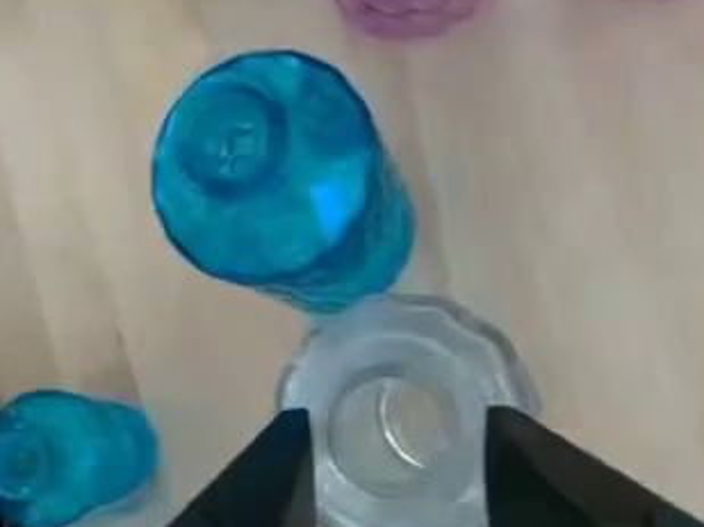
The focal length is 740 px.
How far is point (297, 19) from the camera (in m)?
0.283
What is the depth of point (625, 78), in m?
0.253
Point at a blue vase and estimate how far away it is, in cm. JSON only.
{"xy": [285, 211], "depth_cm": 18.1}
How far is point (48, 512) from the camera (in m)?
0.361
